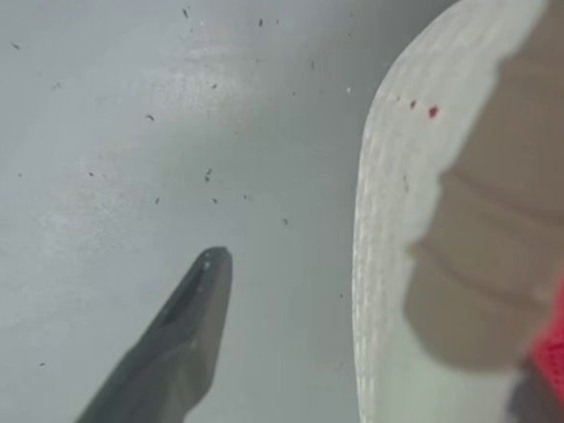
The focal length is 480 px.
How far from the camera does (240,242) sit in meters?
0.23

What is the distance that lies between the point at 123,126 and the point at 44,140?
0.118 ft

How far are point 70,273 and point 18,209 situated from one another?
37mm

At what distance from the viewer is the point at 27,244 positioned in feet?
0.78

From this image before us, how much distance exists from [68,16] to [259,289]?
0.471 ft

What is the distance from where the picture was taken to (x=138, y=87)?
21.4 centimetres

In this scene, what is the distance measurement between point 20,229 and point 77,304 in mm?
44

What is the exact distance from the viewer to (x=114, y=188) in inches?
9.04

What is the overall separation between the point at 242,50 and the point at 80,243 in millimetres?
118

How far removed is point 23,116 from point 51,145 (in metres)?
0.02

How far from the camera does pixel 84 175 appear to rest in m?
0.23

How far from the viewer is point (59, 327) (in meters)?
0.25

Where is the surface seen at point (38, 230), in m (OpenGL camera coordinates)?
(-0.113, -0.009, -0.236)

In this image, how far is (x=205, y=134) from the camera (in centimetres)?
21.8

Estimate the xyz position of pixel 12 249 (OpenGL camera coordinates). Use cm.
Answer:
(-12.6, -1.8, -23.8)

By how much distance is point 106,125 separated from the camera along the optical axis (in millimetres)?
221

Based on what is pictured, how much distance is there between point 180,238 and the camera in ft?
0.77

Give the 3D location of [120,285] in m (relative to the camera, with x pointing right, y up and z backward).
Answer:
(-0.077, -0.036, -0.239)
